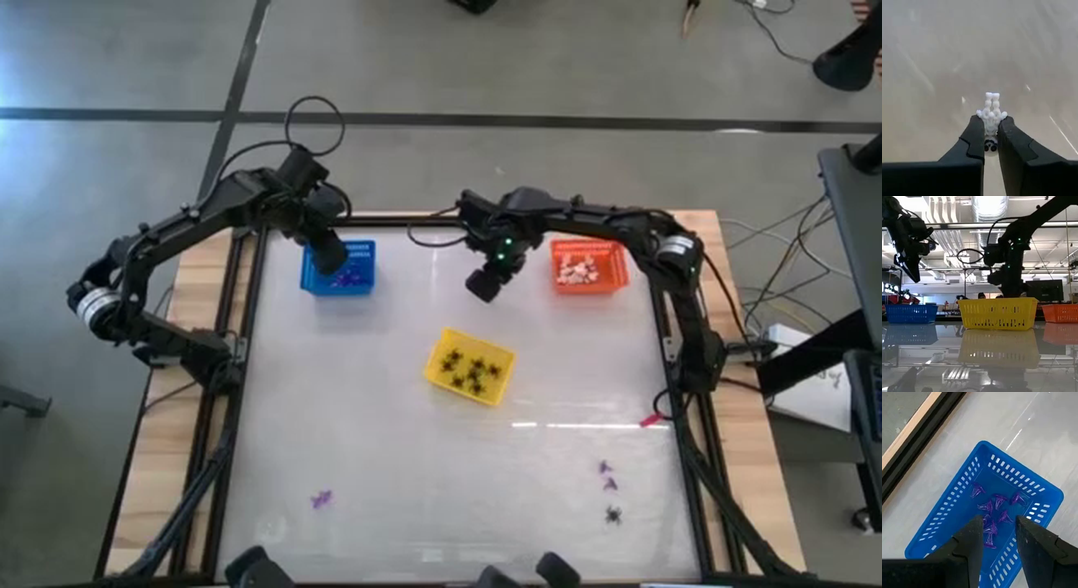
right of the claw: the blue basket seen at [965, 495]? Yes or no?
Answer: No
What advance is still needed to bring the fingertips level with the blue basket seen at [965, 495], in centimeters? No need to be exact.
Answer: 13 cm
